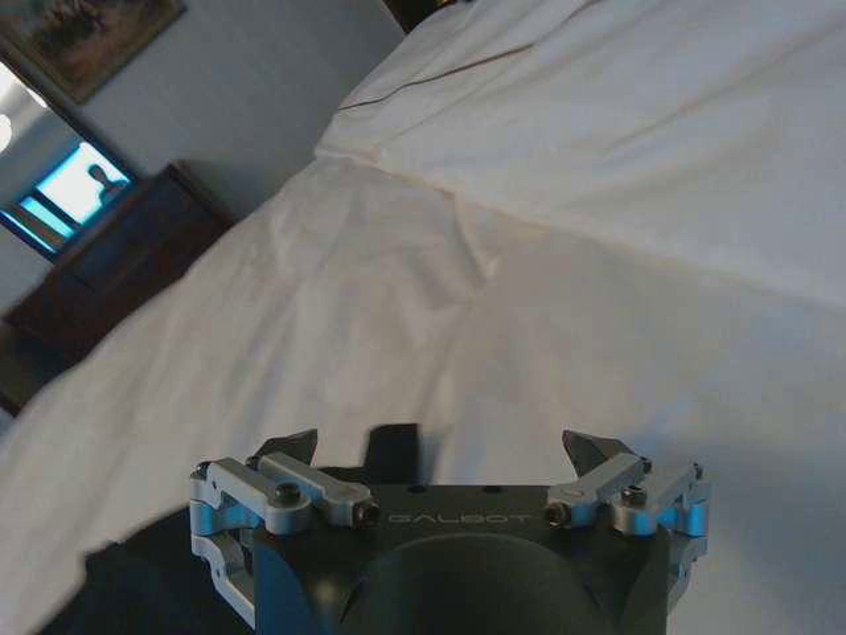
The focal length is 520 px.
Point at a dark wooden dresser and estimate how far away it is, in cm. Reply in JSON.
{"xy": [136, 250], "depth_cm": 267.3}
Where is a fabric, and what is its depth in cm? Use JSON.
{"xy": [579, 232], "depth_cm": 35.8}
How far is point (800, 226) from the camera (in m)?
0.204
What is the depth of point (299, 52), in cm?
307.3
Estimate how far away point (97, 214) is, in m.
2.972
